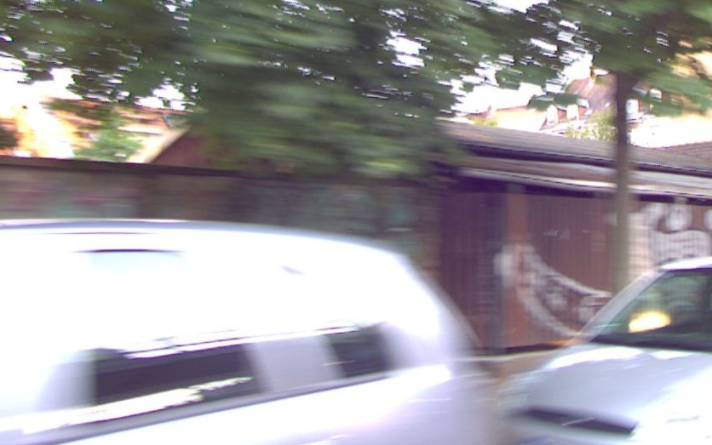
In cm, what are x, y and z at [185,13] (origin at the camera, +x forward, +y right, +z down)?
(536, -105, -126)

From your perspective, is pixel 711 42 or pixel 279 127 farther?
pixel 711 42

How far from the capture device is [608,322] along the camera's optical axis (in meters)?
5.55

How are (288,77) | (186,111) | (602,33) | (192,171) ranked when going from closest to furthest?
(186,111) < (288,77) < (602,33) < (192,171)

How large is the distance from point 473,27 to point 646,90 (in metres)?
1.96

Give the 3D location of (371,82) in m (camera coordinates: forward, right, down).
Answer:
(6.07, 0.12, -0.97)

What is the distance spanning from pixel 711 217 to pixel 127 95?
8.69 meters

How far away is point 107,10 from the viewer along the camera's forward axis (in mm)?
5394

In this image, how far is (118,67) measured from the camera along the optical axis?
226 inches

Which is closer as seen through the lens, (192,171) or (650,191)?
(192,171)

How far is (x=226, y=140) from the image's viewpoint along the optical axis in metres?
5.75

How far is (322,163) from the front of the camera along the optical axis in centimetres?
703

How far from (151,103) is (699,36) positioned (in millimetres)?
6418

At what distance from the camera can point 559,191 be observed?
9636 millimetres

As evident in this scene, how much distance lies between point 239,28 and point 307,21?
1.55ft

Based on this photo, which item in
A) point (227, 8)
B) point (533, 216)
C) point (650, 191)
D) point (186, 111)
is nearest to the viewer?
point (227, 8)

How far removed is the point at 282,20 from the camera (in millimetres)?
5008

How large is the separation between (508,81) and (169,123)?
9.91ft

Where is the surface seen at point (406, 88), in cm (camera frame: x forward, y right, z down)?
(617, 38, -95)

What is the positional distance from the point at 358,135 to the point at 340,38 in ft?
2.16

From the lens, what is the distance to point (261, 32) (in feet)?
16.4

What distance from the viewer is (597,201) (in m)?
9.92

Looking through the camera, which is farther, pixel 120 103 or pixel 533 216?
pixel 533 216
